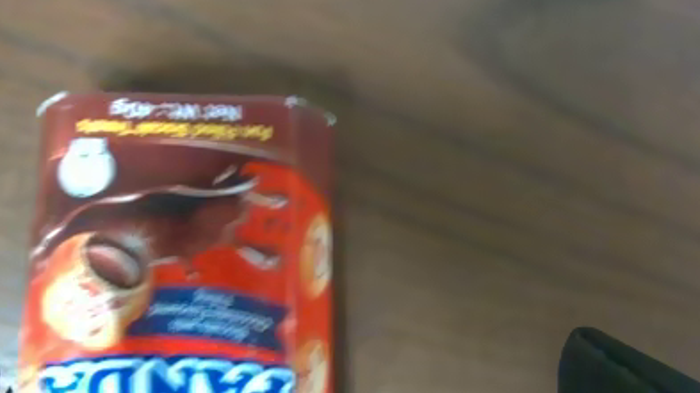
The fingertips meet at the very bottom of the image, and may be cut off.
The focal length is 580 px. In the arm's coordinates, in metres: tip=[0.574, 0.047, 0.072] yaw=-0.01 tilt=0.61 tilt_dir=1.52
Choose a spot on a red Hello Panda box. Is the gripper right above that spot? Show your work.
Red Hello Panda box: pixel (186, 292)
Going straight down, the gripper lands at: (264, 348)
Offset right in the picture ≈ -0.017 m
Offset up in the picture ≈ 0.013 m
Picture right, in the arm's axes = (cos(yaw), sin(yaw)) = (cos(-0.01), sin(-0.01)) = (1.000, -0.010)
Picture up, in the arm's axes = (-sin(yaw), cos(yaw)) = (0.010, 1.000)
Move = offset right * picture right + offset up * picture up = -0.017 * (1.000, -0.010) + 0.013 * (0.010, 1.000) = (-0.017, 0.013) m
Target = tip + move = (0.574, 0.047) + (-0.017, 0.013) = (0.557, 0.060) m
Length of the move = sqrt((-0.017)^2 + 0.013^2) = 0.021 m
Lined up (within 0.02 m)? 0.021 >= 0.02, so no
